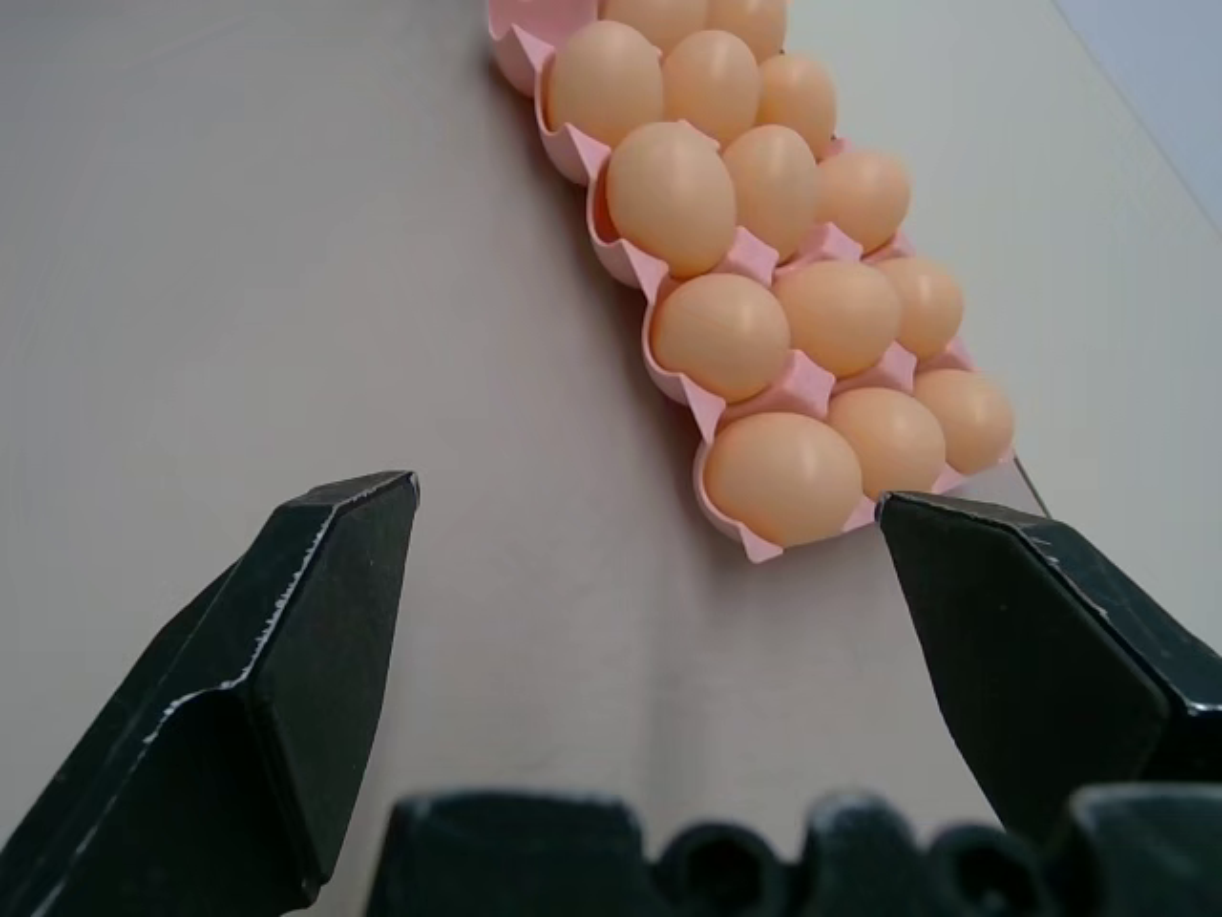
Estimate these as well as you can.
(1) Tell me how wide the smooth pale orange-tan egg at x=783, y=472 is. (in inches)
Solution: 1.7 inches
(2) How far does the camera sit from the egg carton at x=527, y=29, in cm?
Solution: 27.2 centimeters
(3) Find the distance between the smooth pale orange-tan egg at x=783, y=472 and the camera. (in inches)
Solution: 8.1 inches
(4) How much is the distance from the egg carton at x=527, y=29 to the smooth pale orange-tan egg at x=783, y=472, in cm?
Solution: 18.9 centimeters
